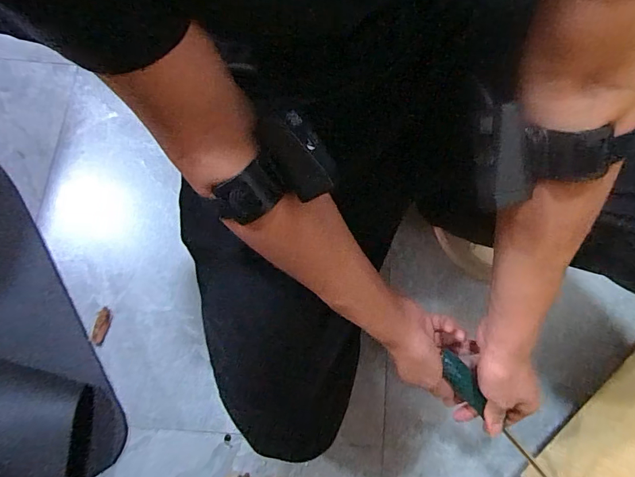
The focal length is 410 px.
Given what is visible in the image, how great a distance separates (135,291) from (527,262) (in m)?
0.584

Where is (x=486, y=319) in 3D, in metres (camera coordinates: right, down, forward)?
(0.168, 0.080, 0.401)

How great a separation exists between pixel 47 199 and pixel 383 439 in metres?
0.665

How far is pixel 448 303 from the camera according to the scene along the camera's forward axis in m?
0.660

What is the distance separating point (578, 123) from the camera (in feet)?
0.843

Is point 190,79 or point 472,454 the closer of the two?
point 190,79

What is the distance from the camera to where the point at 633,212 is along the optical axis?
331 millimetres

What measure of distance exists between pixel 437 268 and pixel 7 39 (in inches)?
34.12

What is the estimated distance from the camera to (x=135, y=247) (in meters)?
0.691

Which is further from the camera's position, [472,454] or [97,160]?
[97,160]

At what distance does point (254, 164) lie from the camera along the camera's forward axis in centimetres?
30.4

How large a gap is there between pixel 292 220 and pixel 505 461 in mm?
536

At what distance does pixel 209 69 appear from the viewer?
0.268 meters

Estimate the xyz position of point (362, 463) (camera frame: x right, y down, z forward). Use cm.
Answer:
(6.8, 33.0, 61.3)

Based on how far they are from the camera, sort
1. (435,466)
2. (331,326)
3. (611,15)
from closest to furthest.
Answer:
(611,15) → (331,326) → (435,466)

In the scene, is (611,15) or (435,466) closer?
(611,15)

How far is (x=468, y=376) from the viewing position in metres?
0.450

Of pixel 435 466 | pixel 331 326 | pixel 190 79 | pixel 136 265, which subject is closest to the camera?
pixel 190 79

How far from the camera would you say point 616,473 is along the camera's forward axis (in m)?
0.413

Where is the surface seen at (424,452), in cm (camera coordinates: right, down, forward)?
(16.2, 31.8, 61.7)

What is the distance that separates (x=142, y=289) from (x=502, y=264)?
553mm

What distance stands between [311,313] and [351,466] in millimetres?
325

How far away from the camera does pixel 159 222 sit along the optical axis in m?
0.699
